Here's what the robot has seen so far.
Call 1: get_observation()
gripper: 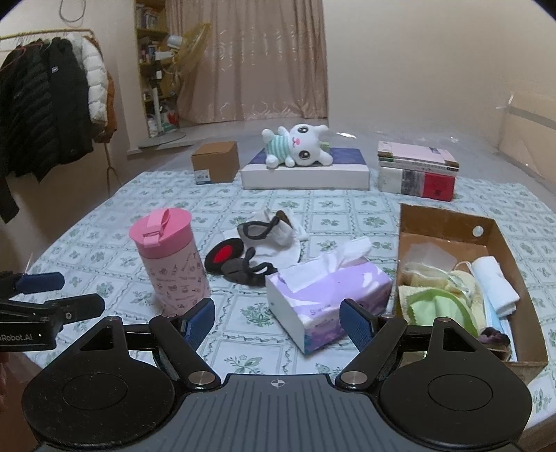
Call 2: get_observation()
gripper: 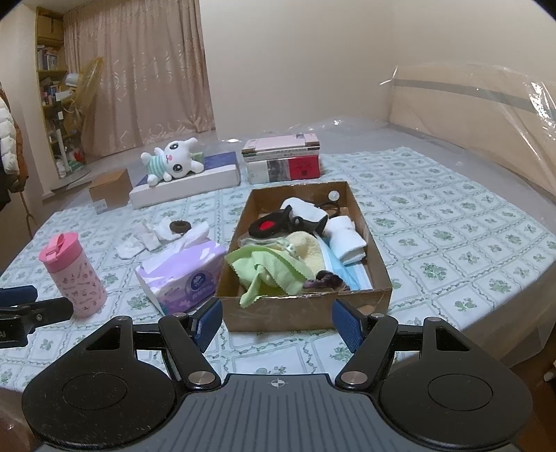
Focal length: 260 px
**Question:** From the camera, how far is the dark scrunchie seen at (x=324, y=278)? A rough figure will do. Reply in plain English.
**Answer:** It's roughly 0.3 metres from the lens.

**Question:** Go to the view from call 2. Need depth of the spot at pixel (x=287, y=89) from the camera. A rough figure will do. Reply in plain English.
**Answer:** That's 1.4 metres.

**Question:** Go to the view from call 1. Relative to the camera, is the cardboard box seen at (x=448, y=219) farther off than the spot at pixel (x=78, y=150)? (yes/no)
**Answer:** No

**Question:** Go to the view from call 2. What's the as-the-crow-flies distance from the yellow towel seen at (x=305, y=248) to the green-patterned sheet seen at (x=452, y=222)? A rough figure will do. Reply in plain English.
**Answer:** Around 0.4 metres.

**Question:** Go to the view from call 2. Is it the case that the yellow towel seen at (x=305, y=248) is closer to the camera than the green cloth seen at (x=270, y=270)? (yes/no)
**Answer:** No

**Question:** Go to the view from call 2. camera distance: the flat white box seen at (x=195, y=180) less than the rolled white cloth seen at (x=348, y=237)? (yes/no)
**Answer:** No

